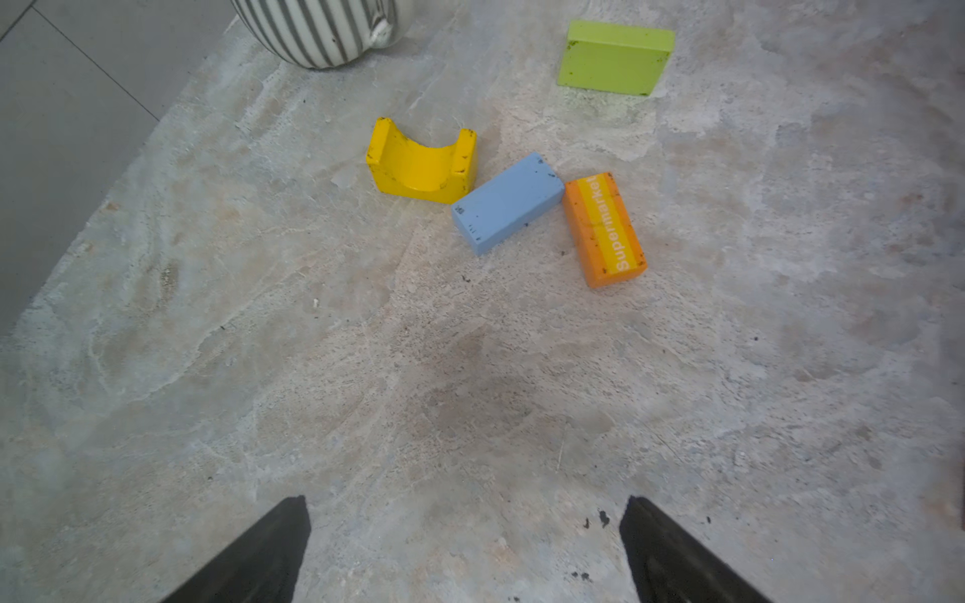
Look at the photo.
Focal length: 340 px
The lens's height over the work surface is 19 cm.
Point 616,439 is 0 cm above the work surface.
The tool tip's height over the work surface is 8 cm.
